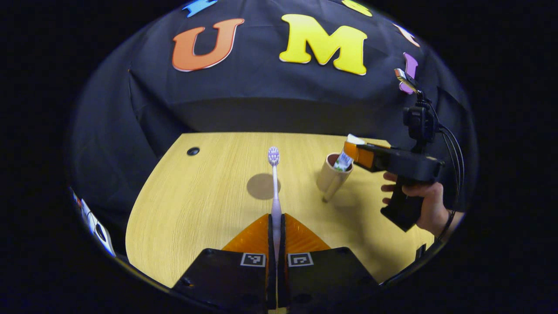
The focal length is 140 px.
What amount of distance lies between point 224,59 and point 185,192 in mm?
586

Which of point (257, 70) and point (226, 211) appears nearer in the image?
point (226, 211)

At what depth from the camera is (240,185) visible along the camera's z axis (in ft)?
1.307

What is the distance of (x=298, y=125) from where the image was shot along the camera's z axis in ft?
2.184

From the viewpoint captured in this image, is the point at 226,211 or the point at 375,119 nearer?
the point at 226,211

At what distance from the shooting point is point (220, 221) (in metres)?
0.293

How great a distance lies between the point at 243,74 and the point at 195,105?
0.271 meters

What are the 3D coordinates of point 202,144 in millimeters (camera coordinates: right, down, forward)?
(-324, -78, 536)

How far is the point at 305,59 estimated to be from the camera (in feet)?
1.380

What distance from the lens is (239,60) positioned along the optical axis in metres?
0.412

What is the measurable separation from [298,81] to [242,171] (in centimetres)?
46.9

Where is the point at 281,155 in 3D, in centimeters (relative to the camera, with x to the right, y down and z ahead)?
(1.3, -1.8, 52.5)

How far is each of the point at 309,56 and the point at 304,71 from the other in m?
0.085

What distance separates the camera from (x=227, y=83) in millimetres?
477

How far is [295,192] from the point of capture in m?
0.386

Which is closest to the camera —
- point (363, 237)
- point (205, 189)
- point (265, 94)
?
point (363, 237)

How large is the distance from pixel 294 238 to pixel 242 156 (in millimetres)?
439

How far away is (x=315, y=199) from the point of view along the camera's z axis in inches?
14.40

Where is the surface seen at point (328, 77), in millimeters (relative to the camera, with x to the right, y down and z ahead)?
(217, -406, 476)

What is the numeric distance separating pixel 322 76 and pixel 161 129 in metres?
0.860

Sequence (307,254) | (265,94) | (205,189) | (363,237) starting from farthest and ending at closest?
(265,94), (205,189), (363,237), (307,254)

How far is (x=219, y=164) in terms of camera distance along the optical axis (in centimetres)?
45.6
